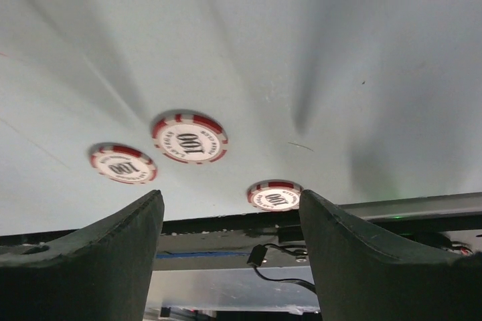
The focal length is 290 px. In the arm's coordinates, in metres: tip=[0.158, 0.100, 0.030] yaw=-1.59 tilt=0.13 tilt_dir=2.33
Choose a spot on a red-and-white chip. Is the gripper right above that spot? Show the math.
Red-and-white chip: at (188, 136)
Where the gripper would land: (234, 154)
Error right in the image: about -0.023 m
Error up in the image: about 0.017 m
Image right, in the arm's axes = (cos(yaw), sin(yaw)) = (cos(-1.59), sin(-1.59)) = (-0.019, -1.000)
Image up, in the arm's axes = (-sin(yaw), cos(yaw)) = (1.000, -0.019)
Move = error right * image right + error up * image up = -0.023 * (-0.019, -1.000) + 0.017 * (1.000, -0.019) = (0.017, 0.023) m
Goal = tip + move = (0.158, 0.100) + (0.017, 0.023) = (0.175, 0.123) m
Distance to move = sqrt(0.017^2 + 0.023^2) = 0.029 m
Lined up (within 0.02 m)? 0.029 >= 0.02, so no
